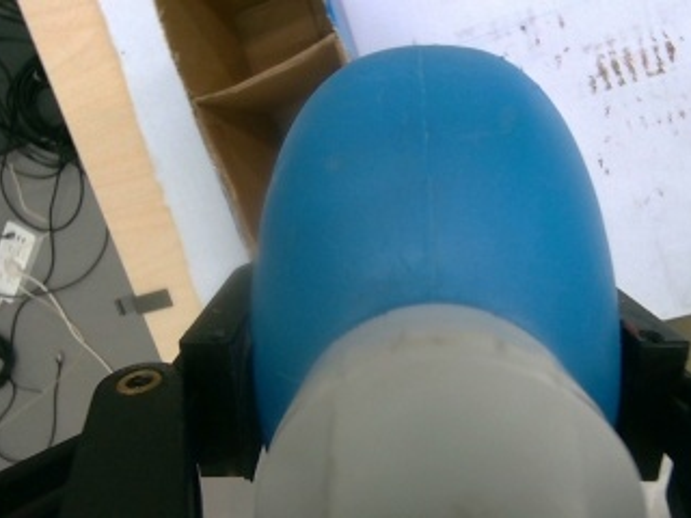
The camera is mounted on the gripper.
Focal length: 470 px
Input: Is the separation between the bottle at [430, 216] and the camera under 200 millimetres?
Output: yes
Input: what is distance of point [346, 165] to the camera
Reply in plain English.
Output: It's roughly 81 millimetres from the lens.
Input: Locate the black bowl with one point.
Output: I don't see the black bowl anywhere in the frame.
